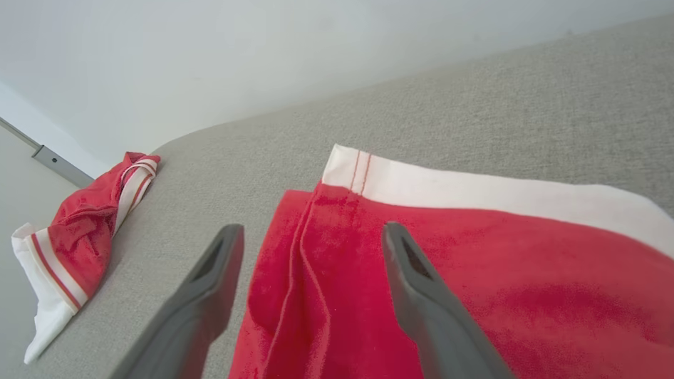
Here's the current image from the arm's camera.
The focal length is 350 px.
**Depth comparison between pixel x=170, y=191 and pixel x=354, y=18: which is farther?**
Pixel x=354, y=18

**Depth comparison between pixel x=563, y=254 and pixel x=95, y=347: which is farther?**
Pixel x=95, y=347

**Depth comparison between pixel x=249, y=112 and pixel x=548, y=177: which is farther?**
Pixel x=249, y=112

**Distance from pixel x=95, y=347 to pixel x=548, y=177?**
~13.0 inches

**What's the camera's distance to pixel x=220, y=47?**
~20.0 inches

**what's the real distance pixel x=249, y=112 to pixel x=170, y=191**
~11.2 inches

